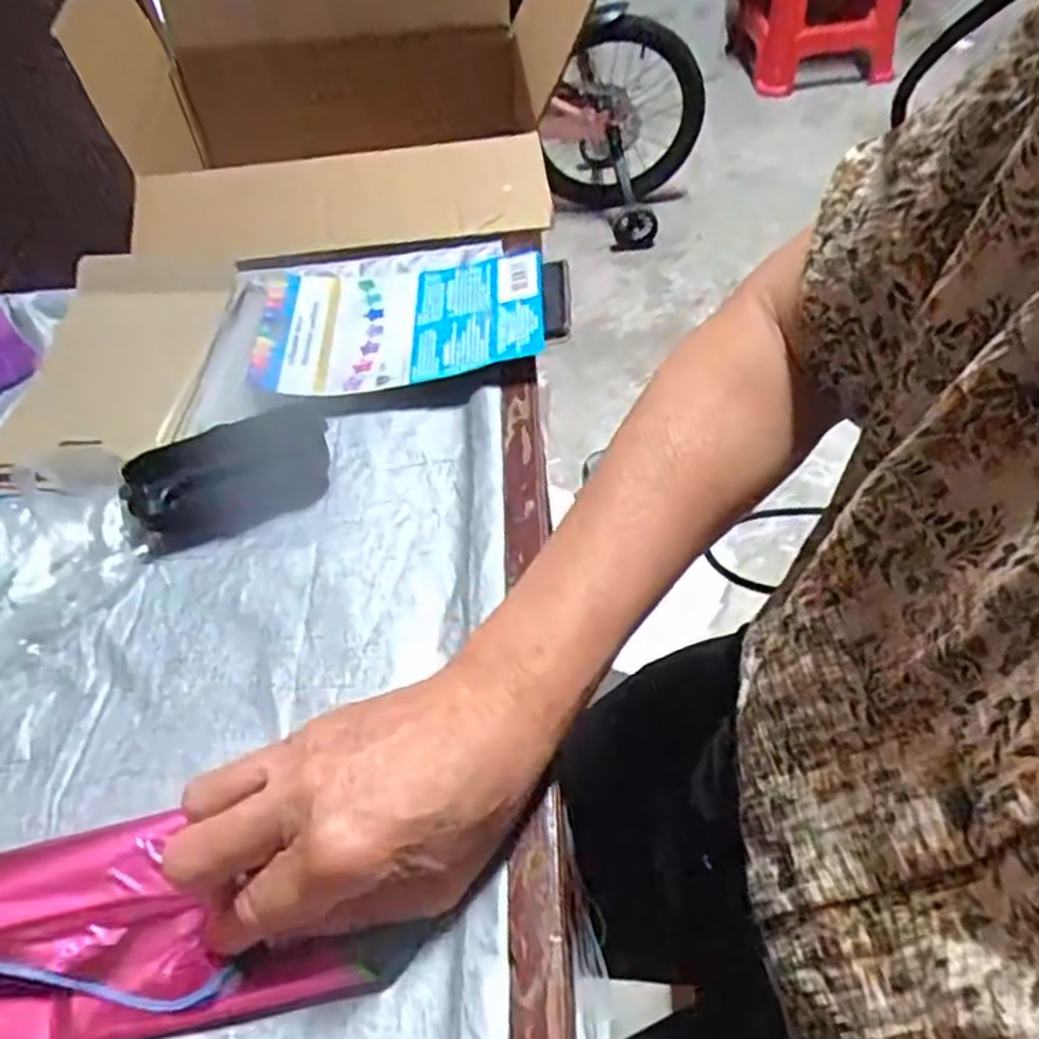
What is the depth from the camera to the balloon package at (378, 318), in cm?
51.8
